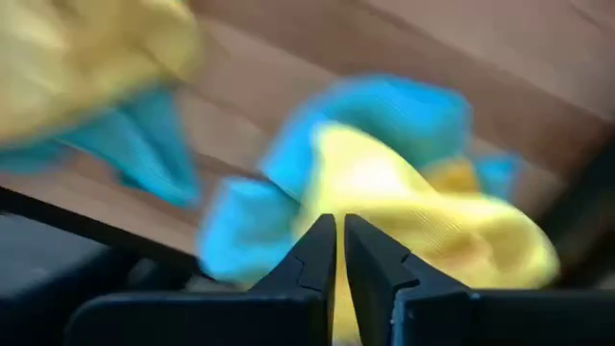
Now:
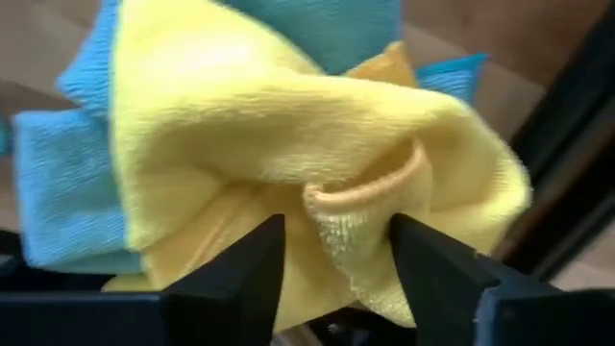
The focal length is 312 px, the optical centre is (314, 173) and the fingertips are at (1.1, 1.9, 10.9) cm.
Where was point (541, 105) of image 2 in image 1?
[561, 195]
